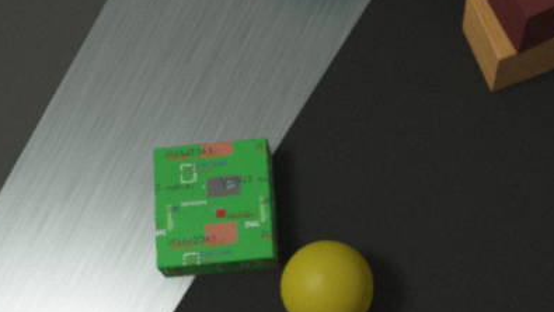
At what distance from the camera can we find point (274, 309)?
0.634 meters

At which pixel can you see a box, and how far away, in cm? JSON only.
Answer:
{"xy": [215, 208], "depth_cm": 63.2}

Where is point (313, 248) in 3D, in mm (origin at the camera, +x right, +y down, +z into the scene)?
(22, 55, 596)

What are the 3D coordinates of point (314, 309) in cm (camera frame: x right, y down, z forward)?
(2.2, 9.0, 58.1)

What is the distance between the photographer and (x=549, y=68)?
0.663m

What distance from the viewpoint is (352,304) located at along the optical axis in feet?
1.911

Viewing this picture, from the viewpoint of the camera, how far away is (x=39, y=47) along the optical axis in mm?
1514

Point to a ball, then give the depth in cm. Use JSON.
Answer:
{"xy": [327, 287], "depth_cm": 57.8}

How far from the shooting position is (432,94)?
26.45 inches

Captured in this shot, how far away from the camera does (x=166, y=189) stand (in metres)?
0.640

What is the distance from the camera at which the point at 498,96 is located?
2.185 feet

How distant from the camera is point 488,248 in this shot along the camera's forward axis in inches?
24.85
